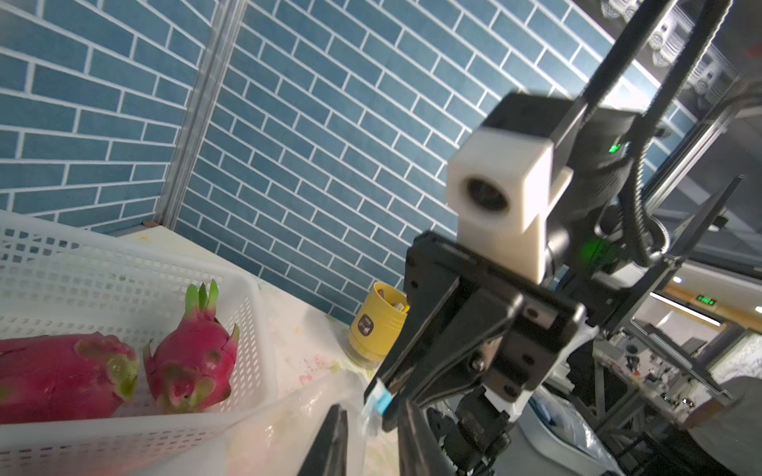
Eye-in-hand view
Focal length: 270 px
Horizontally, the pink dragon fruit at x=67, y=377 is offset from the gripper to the left.
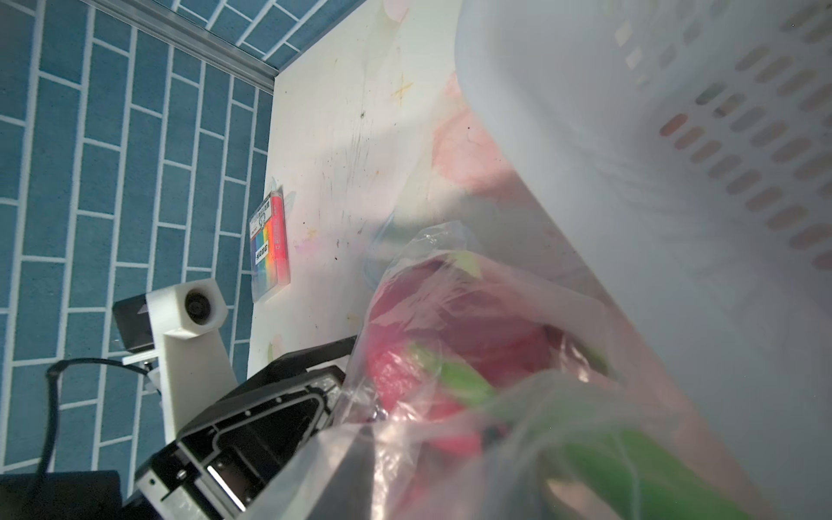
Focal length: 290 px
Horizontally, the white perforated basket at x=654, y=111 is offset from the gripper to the right.
